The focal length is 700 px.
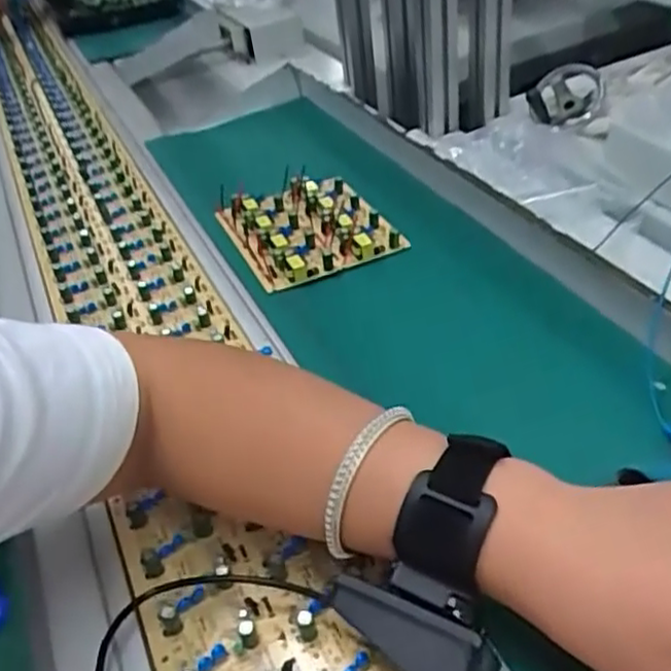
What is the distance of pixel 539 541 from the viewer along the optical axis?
258 mm

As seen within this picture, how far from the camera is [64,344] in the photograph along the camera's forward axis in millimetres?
314

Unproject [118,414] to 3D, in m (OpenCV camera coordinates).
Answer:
(-0.093, 0.034, 0.302)

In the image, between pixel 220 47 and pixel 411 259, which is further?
pixel 220 47

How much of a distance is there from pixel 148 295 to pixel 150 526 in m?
0.228

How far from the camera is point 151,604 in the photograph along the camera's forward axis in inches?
13.54

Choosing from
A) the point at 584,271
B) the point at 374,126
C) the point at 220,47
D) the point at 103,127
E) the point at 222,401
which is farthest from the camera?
the point at 220,47

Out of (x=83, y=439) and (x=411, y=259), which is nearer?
(x=83, y=439)

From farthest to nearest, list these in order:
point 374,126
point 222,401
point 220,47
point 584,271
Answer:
point 220,47 → point 374,126 → point 584,271 → point 222,401

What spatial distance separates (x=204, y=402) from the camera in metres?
0.329

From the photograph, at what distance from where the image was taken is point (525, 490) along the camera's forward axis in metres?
0.275

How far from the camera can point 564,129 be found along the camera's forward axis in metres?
0.937

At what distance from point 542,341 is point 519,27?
951 millimetres

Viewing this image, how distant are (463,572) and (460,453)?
47mm

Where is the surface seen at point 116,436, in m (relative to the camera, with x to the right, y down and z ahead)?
(-0.093, 0.043, 0.299)

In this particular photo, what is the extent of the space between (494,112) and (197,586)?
0.797 metres

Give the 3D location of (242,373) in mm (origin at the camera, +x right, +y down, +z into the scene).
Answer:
(-44, 18, 333)

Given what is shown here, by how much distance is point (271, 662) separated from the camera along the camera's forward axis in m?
0.327

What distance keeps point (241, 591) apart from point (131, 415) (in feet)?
0.367

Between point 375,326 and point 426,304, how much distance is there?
0.151ft

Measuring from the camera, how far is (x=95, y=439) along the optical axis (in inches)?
11.58

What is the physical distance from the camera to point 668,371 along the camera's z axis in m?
0.407

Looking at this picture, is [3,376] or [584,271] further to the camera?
[584,271]
